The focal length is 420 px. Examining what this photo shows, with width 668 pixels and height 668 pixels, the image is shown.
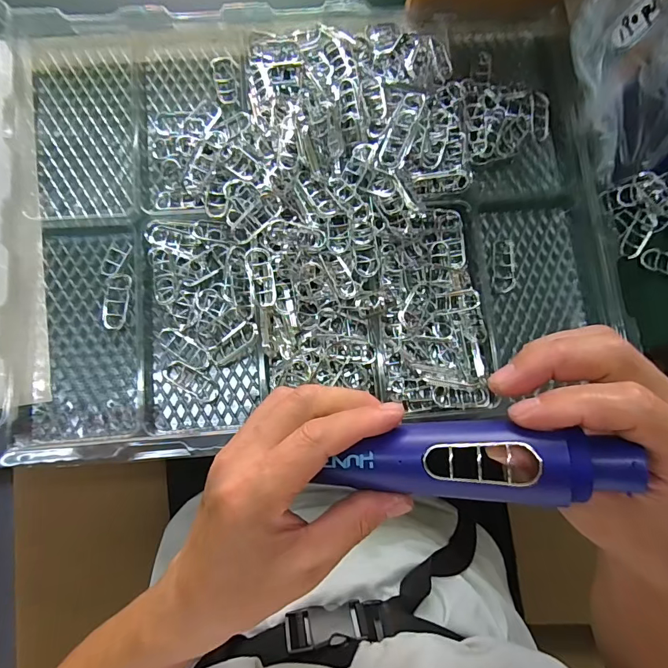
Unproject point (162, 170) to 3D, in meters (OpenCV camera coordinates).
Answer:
(-0.170, -0.160, 0.407)

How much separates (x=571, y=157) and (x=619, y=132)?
4.5 cm

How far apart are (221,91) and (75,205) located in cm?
18.6

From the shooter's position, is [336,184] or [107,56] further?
[107,56]

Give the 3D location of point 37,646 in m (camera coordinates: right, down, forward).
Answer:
(-0.335, 0.353, 0.435)

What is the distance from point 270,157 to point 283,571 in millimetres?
336

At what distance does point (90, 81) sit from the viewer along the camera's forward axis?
16.60 inches

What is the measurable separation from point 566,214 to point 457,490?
0.352 metres

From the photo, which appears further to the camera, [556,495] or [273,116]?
[273,116]

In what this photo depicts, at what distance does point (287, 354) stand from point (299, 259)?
3.38 inches

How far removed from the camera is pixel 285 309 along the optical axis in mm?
373

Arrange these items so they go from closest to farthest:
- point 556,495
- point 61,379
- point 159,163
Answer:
1. point 556,495
2. point 61,379
3. point 159,163

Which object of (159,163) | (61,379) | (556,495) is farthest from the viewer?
(159,163)

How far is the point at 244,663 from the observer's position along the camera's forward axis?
0.277 meters

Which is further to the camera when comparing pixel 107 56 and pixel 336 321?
pixel 107 56

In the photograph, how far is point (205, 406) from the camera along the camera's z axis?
0.366 m

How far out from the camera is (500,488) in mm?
192

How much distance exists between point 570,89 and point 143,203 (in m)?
0.442

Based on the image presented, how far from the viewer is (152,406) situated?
358 millimetres

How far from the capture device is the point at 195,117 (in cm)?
42.0

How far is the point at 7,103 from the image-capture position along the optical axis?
0.384m

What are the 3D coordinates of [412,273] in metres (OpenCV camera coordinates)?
(0.073, -0.057, 0.400)

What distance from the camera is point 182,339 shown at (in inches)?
14.74
